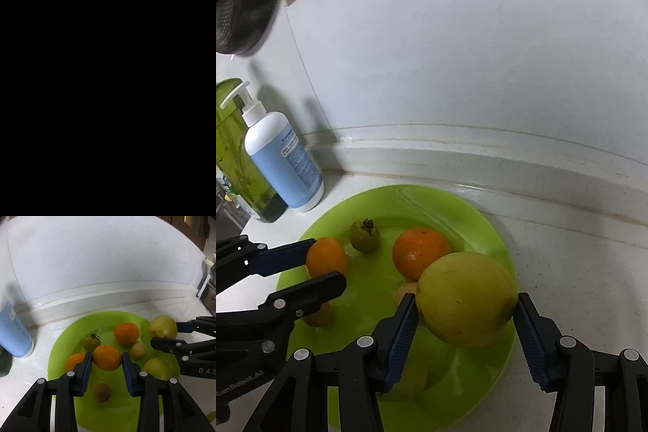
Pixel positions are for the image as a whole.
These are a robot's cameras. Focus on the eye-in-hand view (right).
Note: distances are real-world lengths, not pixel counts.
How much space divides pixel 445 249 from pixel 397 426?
13.1 centimetres

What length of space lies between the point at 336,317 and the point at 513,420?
0.527 feet

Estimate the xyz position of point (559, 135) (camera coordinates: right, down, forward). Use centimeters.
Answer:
(10.4, -7.1, 16.3)

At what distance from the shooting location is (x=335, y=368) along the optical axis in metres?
0.066

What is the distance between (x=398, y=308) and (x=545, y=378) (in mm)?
71

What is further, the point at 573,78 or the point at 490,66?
the point at 490,66

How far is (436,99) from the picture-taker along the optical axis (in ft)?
0.611

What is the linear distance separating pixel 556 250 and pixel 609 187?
0.259 feet

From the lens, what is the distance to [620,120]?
0.397 ft

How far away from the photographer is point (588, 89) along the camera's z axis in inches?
4.69

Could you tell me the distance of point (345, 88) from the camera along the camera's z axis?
20.7cm

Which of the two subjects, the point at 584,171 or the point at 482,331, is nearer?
the point at 482,331

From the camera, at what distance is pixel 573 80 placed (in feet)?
0.397

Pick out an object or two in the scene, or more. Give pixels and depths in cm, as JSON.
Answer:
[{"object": "green plate", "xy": [461, 221], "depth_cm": 18.8}, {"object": "yellow-green fruit", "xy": [465, 299], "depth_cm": 9.1}]

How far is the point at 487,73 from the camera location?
14.9 cm

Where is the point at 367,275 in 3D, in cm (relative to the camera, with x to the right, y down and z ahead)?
(-5.8, 5.0, 19.1)

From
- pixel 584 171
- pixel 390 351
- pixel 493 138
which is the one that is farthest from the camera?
pixel 493 138

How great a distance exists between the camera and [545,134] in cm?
16.8
